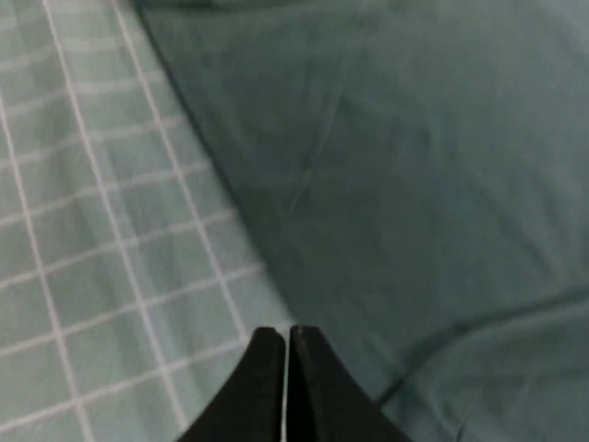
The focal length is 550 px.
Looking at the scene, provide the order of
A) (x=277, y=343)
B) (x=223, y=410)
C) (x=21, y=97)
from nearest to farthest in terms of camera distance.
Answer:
(x=223, y=410) → (x=277, y=343) → (x=21, y=97)

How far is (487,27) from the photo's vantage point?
45.3 cm

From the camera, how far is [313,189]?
361 mm

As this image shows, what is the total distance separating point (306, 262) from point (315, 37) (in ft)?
0.63

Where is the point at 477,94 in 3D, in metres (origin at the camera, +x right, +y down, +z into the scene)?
(0.134, -0.092, 0.412)

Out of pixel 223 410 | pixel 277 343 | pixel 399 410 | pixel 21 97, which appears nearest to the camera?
pixel 223 410

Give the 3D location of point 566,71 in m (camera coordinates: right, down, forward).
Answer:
(0.211, -0.116, 0.441)

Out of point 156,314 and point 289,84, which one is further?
point 289,84

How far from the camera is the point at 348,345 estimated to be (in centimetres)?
31.3

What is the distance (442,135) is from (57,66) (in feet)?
0.91

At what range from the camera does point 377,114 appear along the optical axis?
0.39 m

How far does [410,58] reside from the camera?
1.366ft

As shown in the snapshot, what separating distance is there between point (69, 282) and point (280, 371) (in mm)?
252

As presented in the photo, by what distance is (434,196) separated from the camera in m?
0.37

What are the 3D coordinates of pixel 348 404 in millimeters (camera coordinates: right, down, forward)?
(8, 28, 84)

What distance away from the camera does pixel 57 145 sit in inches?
14.13

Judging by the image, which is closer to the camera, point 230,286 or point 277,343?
point 277,343

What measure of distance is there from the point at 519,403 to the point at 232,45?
12.13 inches

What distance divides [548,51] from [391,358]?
0.29 meters

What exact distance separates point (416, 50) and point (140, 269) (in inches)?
10.13

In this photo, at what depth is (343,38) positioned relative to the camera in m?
0.43

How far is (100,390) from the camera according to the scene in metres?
0.29
